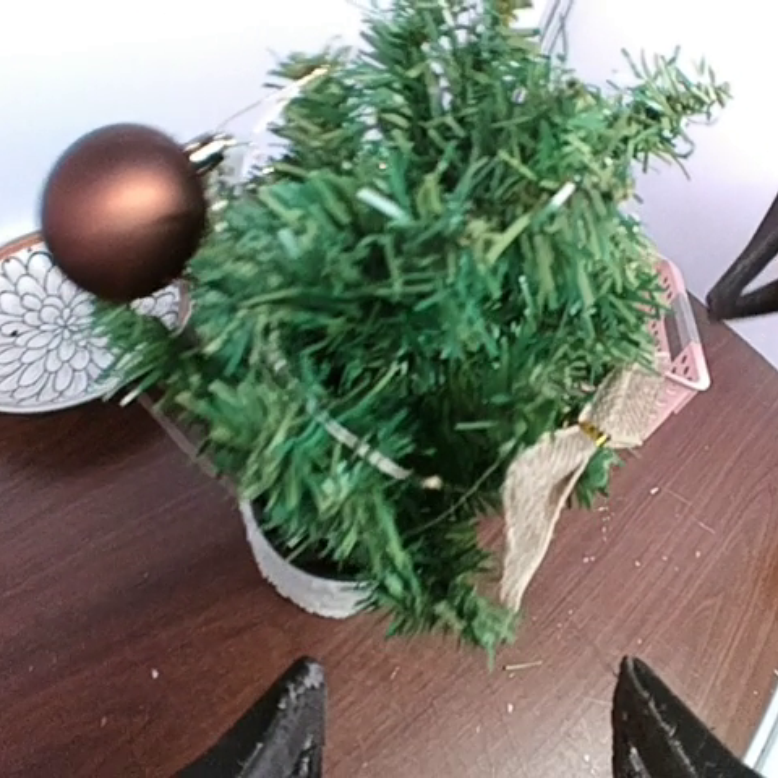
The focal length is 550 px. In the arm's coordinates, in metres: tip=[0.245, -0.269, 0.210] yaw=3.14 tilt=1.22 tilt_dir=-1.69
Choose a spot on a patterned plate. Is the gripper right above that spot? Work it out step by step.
Patterned plate: pixel (17, 349)
Where the gripper would land: (347, 773)
Gap right in the picture: about -0.286 m
Gap up in the picture: about 0.210 m
Picture right, in the arm's axes = (cos(yaw), sin(yaw)) = (cos(3.14), sin(3.14)) = (-1.000, 0.002)
Picture up, in the arm's axes = (-sin(yaw), cos(yaw)) = (-0.002, -1.000)
Move = gap right * picture right + gap up * picture up = -0.286 * (-1.000, 0.002) + 0.210 * (-0.002, -1.000) = (0.286, -0.211) m
New position = tip + move = (0.245, -0.269) + (0.286, -0.211) = (0.531, -0.480) m
Distance to move = sqrt(0.286^2 + (-0.211)^2) = 0.355 m
Lined up (within 0.02 m)? 0.355 >= 0.02, so no
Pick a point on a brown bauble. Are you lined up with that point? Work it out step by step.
Brown bauble: pixel (123, 198)
Where the gripper would land: (347, 773)
Gap right in the picture: about -0.099 m
Gap up in the picture: about 0.082 m
Picture right, in the arm's axes = (cos(yaw), sin(yaw)) = (cos(3.14), sin(3.14)) = (-1.000, 0.002)
Picture up, in the arm's axes = (-sin(yaw), cos(yaw)) = (-0.002, -1.000)
Move = gap right * picture right + gap up * picture up = -0.099 * (-1.000, 0.002) + 0.082 * (-0.002, -1.000) = (0.099, -0.082) m
New position = tip + move = (0.245, -0.269) + (0.099, -0.082) = (0.344, -0.351) m
Distance to move = sqrt(0.099^2 + (-0.082)^2) = 0.129 m
Lined up (within 0.02 m)? 0.129 >= 0.02, so no
